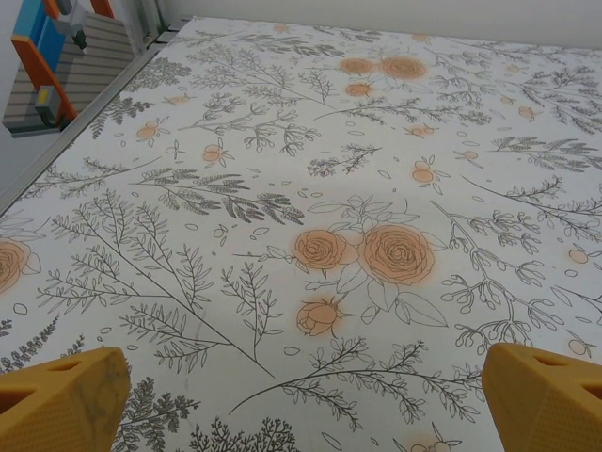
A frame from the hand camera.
Please report how much more distance separates the camera from the spot at pixel (141, 75) than from the spot at pixel (189, 334). I need it in millimetres. Roughly is fine. Just the number.
Answer:
150
Please report how much more distance separates the camera from the spot at pixel (551, 89) than from the spot at pixel (62, 219). I need it in millimetres. Roughly is fine. Just the number.
Answer:
84
Please report how much more distance separates the camera from the spot at pixel (519, 49) than from the spot at pixel (304, 258). I need it in millimetres. Roughly is fine. Just the number.
Answer:
149
Where along the depth axis is the spot at pixel (436, 139), counting from the camera, in millimetres? Roughly is fine. Just the number.
Answer:
261
How far are the spot at pixel (141, 75) and the spot at pixel (519, 49) from each other, in millimetres? Roughly is fine. Just the number.
Answer:
349
